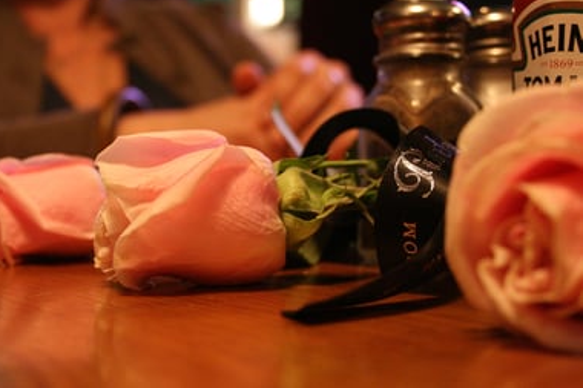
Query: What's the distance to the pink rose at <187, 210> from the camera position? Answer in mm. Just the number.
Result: 400
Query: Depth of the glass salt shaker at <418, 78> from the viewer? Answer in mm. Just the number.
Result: 487
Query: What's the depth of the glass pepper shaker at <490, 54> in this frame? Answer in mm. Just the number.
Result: 540
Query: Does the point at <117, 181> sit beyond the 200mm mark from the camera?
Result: yes
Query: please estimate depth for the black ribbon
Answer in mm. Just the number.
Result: 408
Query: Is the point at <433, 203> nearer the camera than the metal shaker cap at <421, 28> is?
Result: yes
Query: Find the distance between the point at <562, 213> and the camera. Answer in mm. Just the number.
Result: 324
